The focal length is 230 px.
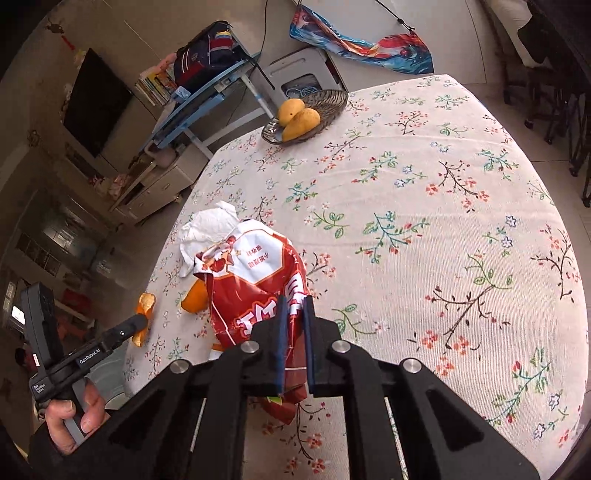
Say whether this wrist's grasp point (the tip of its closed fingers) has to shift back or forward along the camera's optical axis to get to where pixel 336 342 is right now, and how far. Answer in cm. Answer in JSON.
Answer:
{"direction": "back", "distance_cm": 5.2}

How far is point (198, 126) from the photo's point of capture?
1.39 m

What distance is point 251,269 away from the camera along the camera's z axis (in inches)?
4.85

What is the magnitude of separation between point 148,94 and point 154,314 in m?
1.55

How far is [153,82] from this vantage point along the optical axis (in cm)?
95.3

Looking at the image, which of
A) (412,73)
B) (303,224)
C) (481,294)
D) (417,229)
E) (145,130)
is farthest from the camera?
(145,130)

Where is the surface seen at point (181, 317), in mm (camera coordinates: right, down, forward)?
(-126, 78, 222)

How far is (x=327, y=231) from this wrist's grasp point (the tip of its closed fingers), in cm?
8.0

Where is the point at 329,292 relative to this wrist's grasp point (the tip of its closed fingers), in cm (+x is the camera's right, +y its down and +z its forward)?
(2.3, -0.5, 2.6)

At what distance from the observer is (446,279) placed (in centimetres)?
11.5

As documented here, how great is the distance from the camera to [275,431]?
0.371ft

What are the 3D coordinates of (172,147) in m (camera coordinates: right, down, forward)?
(-0.911, -0.742, 1.384)

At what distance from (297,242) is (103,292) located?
3.19 m

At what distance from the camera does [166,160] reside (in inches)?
53.45

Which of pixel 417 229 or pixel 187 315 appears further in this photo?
pixel 187 315

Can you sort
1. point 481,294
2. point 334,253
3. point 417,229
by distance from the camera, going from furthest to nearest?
point 334,253 > point 417,229 > point 481,294

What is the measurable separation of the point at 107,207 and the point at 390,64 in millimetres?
3117

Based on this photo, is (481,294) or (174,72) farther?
(174,72)

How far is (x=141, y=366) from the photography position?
211 mm

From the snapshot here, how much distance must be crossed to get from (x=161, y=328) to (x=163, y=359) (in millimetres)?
43

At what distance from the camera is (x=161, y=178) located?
57.23 inches

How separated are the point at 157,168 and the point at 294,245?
1762mm

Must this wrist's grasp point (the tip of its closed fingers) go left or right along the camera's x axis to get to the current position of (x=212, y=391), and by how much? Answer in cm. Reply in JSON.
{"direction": "left", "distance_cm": 2.5}

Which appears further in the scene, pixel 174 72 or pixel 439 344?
pixel 174 72

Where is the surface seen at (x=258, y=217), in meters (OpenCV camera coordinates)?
(-0.040, -0.033, 0.245)

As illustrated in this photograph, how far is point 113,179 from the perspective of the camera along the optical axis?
1.68 metres
